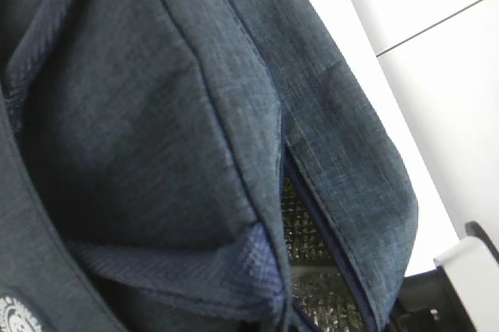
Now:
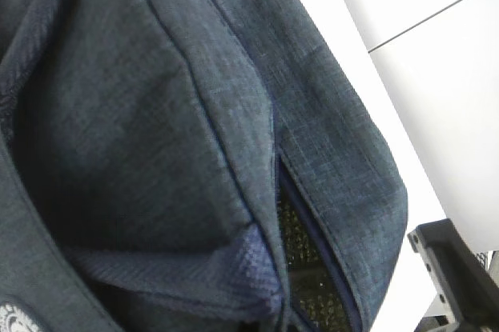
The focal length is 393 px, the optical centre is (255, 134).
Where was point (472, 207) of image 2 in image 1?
[478, 214]
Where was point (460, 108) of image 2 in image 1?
[468, 114]
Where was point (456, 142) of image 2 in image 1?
[462, 148]
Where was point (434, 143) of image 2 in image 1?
[440, 149]
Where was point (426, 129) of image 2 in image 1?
[433, 134]
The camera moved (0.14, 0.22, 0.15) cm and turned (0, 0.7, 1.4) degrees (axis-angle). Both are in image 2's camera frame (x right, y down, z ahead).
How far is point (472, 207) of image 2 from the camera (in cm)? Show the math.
Same point in image 1: (478, 214)
Lens distortion: small
With the camera's turn undone = (478, 214) rotated by (0, -0.7, -1.4) degrees = (474, 208)
Parallax in x = 474 - 472 = 2 px, too small to triangulate
Estimated depth ≈ 62.5 cm
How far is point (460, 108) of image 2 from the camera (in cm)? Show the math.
Same point in image 1: (468, 114)
Lens distortion: small
With the camera's turn undone = (468, 114) rotated by (0, -0.7, -1.4) degrees = (461, 109)
Parallax in x = 461 - 460 = 1 px, too small to triangulate
Estimated depth ≈ 58.0 cm
